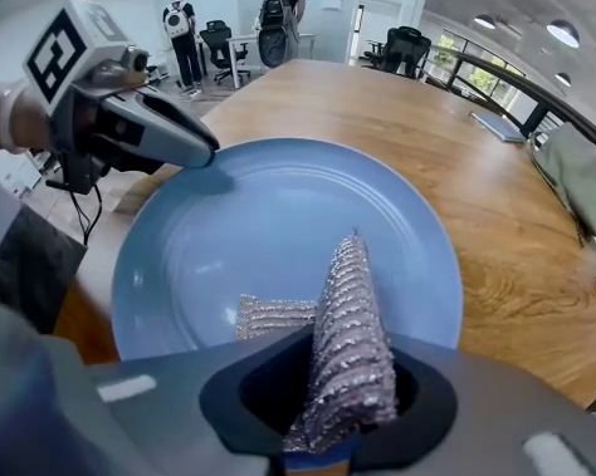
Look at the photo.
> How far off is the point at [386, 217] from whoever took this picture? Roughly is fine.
157 mm.
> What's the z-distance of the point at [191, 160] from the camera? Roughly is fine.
150 mm.
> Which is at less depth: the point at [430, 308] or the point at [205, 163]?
The point at [430, 308].
